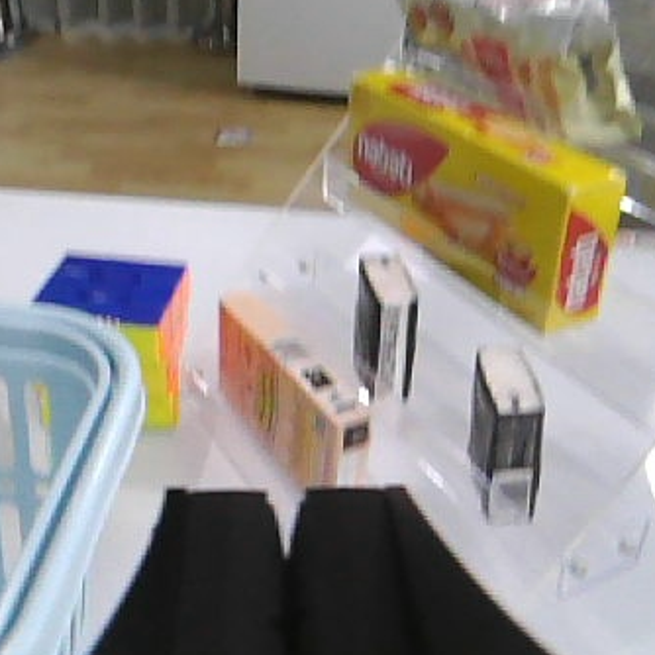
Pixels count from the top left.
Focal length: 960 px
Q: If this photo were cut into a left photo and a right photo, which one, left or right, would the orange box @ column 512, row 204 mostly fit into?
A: right
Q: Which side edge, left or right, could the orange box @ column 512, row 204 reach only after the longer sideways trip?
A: left
